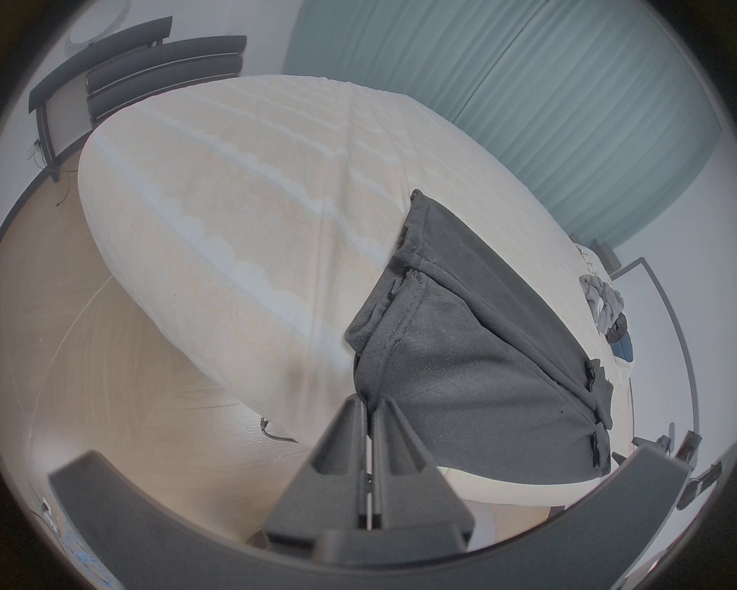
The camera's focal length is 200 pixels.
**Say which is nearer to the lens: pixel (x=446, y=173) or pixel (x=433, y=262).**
pixel (x=433, y=262)

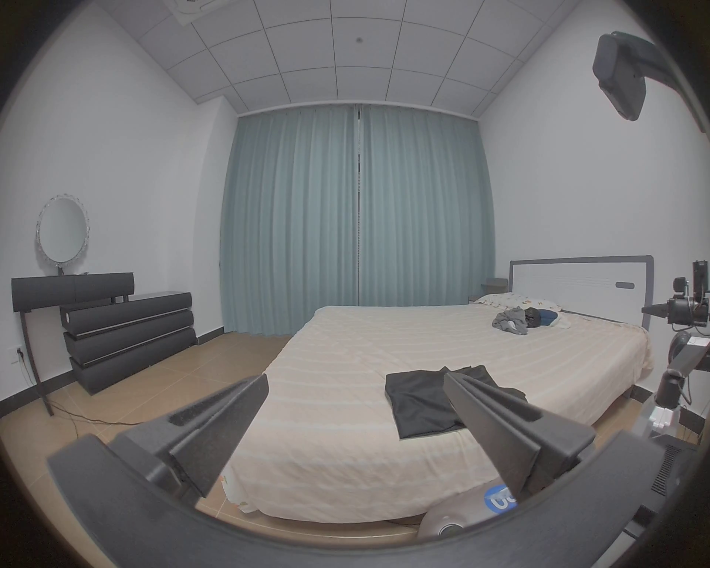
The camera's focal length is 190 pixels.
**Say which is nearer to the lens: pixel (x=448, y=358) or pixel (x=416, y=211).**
pixel (x=448, y=358)

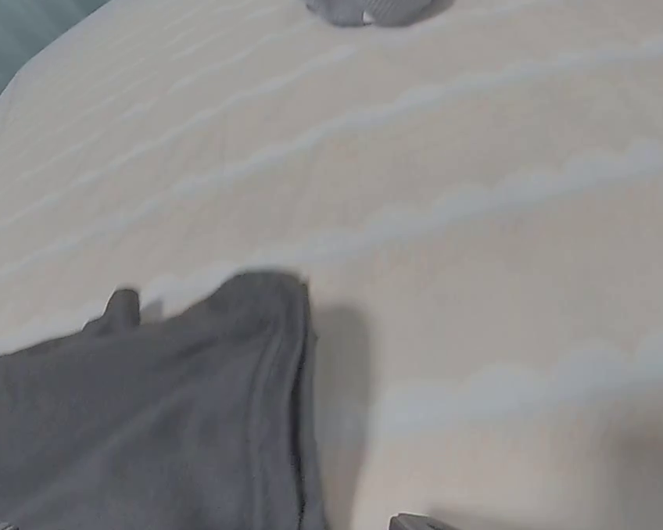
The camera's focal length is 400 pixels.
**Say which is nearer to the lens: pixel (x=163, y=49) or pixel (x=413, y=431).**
pixel (x=413, y=431)

